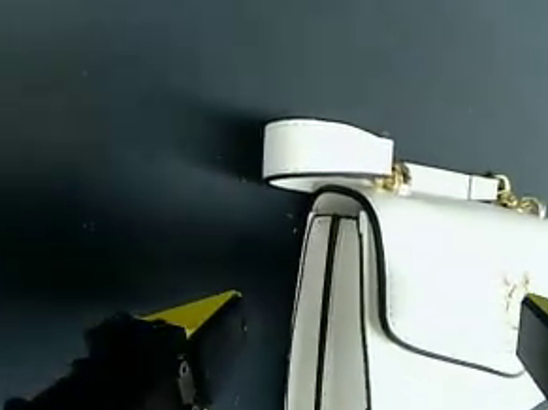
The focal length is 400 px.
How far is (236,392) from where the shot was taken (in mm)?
175

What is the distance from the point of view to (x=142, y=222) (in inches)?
6.05

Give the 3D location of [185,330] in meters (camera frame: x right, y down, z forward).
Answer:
(-0.021, 0.028, 0.087)

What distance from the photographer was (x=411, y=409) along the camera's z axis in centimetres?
14.9

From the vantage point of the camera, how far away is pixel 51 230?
13.7cm

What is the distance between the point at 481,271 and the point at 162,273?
146 mm

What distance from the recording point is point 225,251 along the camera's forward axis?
0.560 feet

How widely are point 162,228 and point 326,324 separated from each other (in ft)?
0.255

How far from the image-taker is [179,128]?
15.8 centimetres

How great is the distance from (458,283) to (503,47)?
215 mm

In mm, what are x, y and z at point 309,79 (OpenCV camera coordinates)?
(16, -60, 184)

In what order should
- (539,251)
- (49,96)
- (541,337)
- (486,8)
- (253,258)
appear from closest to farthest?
(541,337) < (49,96) < (253,258) < (539,251) < (486,8)

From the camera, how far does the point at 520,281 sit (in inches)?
7.51

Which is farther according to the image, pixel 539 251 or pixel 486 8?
pixel 486 8

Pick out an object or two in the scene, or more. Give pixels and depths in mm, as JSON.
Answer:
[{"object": "bag", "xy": [430, 328], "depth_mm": 152}]

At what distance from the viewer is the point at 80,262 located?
0.143m

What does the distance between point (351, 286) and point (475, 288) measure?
0.217 ft
